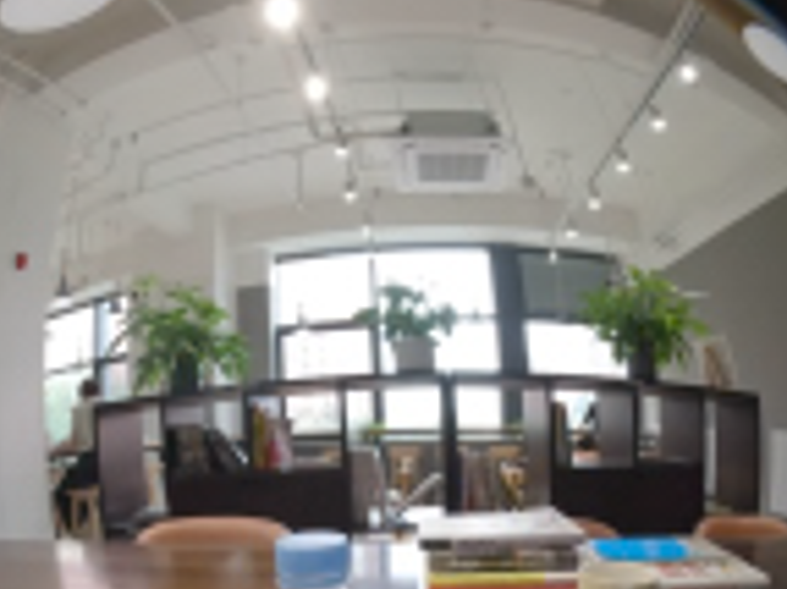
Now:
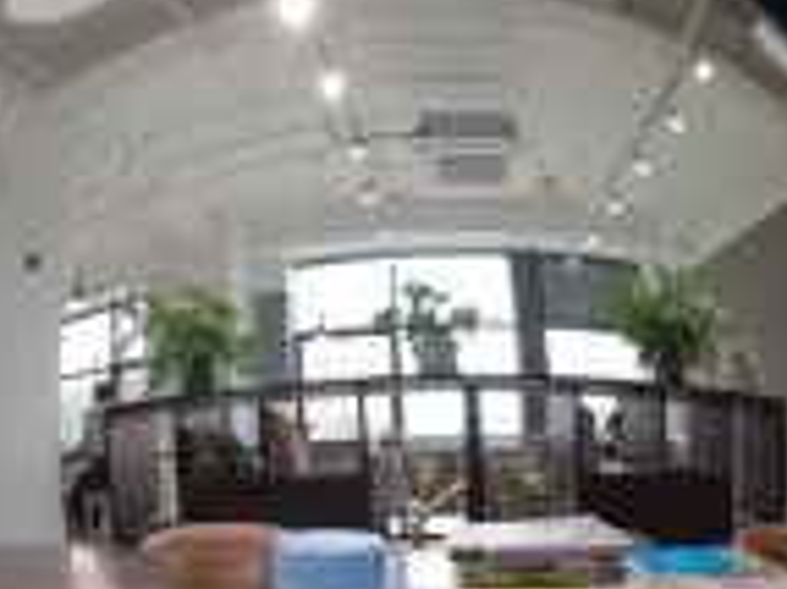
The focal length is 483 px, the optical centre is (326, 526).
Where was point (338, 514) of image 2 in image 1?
[319, 509]
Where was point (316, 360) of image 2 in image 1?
[297, 353]
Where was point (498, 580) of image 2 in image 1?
[463, 566]
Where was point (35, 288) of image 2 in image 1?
[22, 287]
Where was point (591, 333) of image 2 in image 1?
[570, 326]
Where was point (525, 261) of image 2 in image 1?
[505, 255]
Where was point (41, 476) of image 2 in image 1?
[30, 472]
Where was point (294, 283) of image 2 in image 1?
[276, 277]
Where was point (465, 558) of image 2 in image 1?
[434, 547]
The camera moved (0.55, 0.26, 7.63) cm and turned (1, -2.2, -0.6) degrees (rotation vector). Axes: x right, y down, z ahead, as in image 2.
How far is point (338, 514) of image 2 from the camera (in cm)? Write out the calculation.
Match in image 1: (319, 509)
Lens distortion: small
Corrected for the turn = (319, 509) rotated by (-1, 2.2, 0.6) degrees = (338, 517)
Disparity in y = 517 - 514 = 3 px, too small to triangulate
Estimated depth ≈ 170.8 cm
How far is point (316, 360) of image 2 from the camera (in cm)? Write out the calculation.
Match in image 1: (297, 353)
Lens distortion: too large to triangulate
Estimated depth ≈ 611.6 cm
